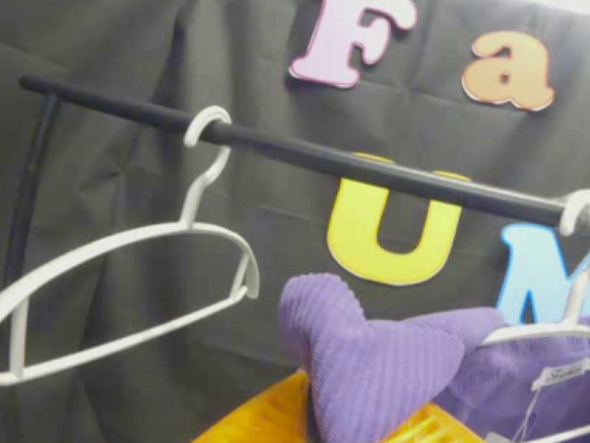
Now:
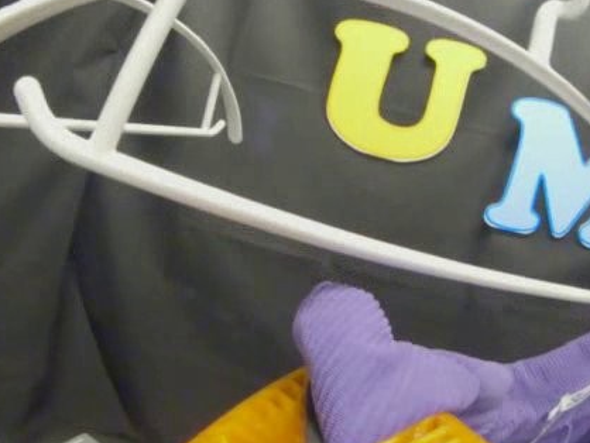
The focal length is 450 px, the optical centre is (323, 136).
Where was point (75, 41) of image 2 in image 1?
[80, 165]
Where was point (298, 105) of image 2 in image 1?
[299, 234]
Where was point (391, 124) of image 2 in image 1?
[389, 252]
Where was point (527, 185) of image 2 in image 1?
[516, 300]
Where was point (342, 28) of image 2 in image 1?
hidden
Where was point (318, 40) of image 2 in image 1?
[317, 173]
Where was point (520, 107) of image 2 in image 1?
[509, 232]
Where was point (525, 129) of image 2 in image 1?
[514, 251]
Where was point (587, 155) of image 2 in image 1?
[571, 269]
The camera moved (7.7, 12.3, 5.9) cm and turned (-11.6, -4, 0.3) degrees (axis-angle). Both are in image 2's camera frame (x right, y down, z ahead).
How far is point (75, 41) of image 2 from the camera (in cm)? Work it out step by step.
Match in image 1: (80, 165)
Lens distortion: too large to triangulate
Estimated depth ≈ 92.9 cm
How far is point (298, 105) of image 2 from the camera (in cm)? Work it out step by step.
Match in image 1: (299, 234)
Lens distortion: too large to triangulate
Estimated depth ≈ 99.7 cm
